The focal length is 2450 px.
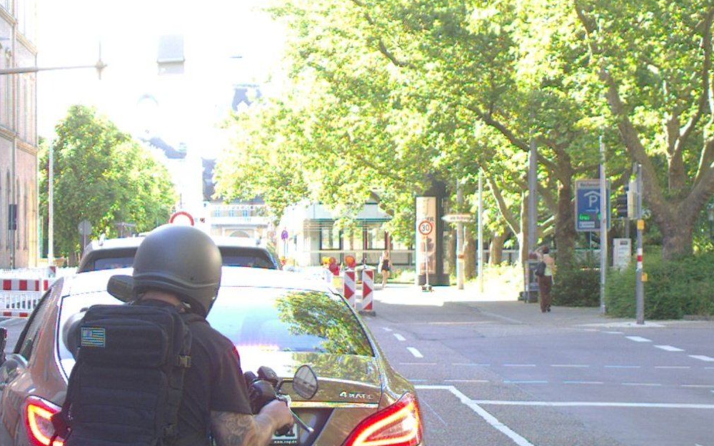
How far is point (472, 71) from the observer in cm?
7041

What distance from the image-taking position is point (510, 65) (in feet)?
238

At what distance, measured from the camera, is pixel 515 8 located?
200 ft

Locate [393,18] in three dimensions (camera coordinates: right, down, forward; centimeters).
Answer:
(115, -634, 7647)

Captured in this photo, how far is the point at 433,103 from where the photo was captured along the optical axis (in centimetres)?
7558

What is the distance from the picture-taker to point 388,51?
80010 mm

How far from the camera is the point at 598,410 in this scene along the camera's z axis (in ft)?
78.3

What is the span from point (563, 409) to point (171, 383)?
57.3 ft

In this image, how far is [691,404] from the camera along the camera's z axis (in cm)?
2502

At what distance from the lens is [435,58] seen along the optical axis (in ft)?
237

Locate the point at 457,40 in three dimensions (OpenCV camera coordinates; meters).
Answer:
(2.89, -5.25, 70.95)

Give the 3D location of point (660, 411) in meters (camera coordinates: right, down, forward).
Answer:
(2.97, 1.83, 24.04)

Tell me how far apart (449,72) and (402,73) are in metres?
6.35

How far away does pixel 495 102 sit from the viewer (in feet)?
236
